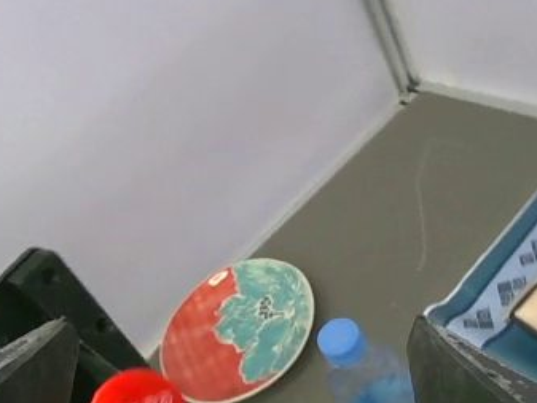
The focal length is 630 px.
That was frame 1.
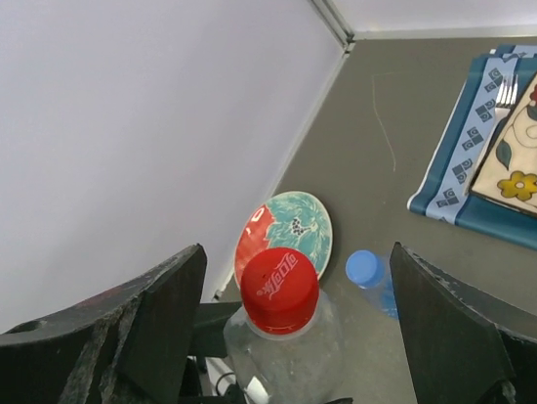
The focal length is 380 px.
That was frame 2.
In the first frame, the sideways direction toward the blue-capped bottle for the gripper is right.
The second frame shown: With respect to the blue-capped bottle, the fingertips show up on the left side of the frame.
